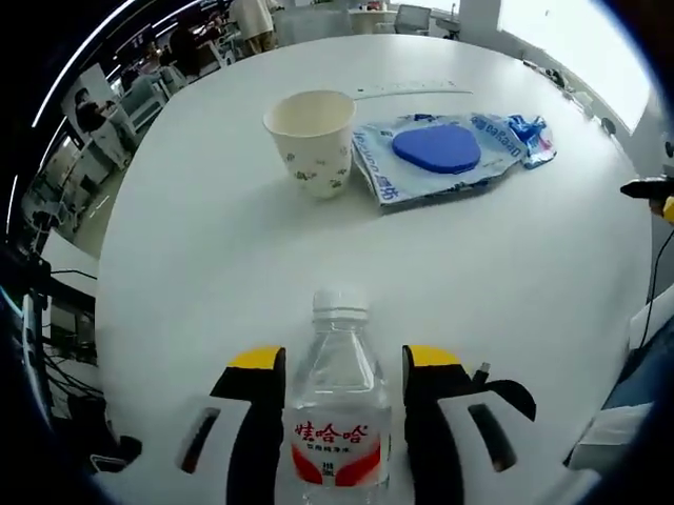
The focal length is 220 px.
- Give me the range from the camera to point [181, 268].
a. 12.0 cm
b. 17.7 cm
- b.
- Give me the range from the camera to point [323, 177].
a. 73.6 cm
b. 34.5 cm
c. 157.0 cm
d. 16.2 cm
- d.
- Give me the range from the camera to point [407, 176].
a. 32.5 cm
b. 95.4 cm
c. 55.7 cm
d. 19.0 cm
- d.
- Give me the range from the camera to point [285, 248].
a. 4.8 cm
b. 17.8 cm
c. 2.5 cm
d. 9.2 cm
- b.
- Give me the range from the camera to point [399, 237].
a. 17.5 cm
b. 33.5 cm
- a.
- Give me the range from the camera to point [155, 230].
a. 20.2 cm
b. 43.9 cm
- a.
